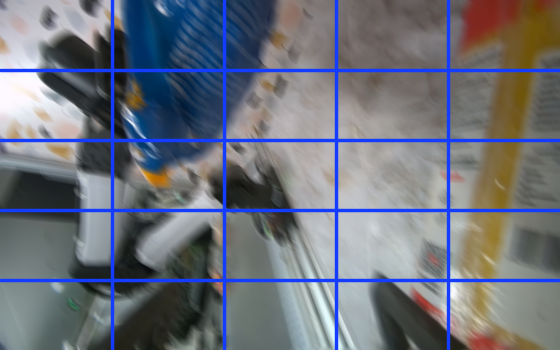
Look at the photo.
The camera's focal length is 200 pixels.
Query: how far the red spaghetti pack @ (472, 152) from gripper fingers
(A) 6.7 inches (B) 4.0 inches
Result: (A) 6.7 inches
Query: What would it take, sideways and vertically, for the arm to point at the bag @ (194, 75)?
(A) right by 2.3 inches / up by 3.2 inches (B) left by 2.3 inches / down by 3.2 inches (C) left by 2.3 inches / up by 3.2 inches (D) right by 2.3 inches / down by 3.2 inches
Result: (C) left by 2.3 inches / up by 3.2 inches
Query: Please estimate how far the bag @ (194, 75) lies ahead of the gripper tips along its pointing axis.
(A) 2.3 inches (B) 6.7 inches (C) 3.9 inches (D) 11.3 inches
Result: (C) 3.9 inches
